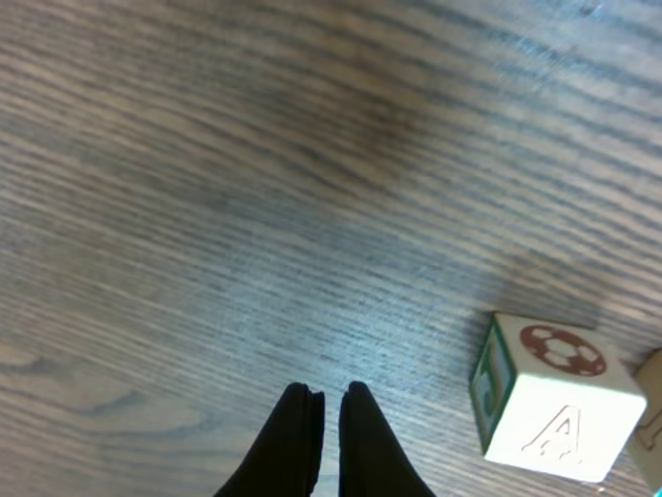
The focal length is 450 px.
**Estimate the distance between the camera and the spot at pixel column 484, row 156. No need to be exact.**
Maybe 12cm.

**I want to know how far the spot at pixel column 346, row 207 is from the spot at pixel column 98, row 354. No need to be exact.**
Roughly 11cm.

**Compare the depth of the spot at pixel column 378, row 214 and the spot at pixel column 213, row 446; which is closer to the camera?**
Pretty sure it's the spot at pixel column 378, row 214.

